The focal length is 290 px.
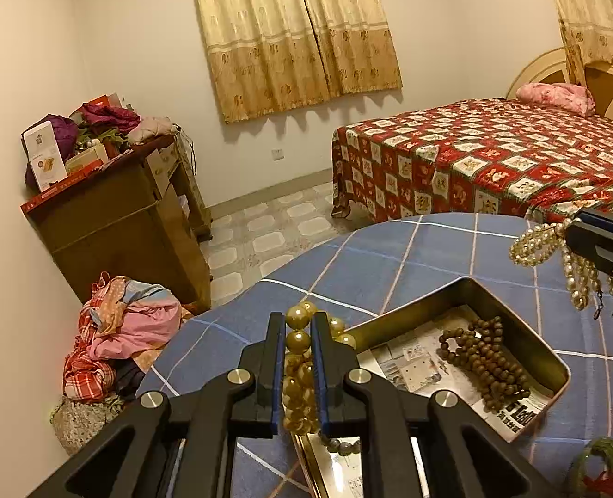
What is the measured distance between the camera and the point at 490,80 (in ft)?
6.454

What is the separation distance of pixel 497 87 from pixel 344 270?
2837mm

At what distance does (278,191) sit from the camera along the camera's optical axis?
2.311 m

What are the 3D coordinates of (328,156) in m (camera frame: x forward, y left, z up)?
(2.310, -0.193, 0.777)

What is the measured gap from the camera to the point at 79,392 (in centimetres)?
63.3

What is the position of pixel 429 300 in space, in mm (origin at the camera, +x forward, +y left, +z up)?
(243, -114, -47)

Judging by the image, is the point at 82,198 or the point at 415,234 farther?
the point at 82,198

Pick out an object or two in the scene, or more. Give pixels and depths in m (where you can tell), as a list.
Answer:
- cluttered wooden cabinet (126, 215): 0.920 m
- blue checked tablecloth (385, 252): 0.372 m
- small green wreath ornament (595, 465)
- floor (229, 284): 1.453 m
- amber bead bracelet (298, 340)
- pearl bead strand (537, 243)

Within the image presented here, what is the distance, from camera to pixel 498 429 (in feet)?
0.490

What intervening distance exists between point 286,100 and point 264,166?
0.559 m

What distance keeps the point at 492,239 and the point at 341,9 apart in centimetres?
226.1

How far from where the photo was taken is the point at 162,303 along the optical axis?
99.7cm

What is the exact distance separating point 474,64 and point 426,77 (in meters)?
0.632

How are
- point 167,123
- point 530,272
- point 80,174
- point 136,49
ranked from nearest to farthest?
point 530,272 < point 80,174 < point 167,123 < point 136,49

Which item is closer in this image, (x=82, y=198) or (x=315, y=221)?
(x=82, y=198)

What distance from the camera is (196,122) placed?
6.091 feet

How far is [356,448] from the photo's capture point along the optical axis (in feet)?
0.572

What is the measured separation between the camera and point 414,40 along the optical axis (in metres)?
1.930
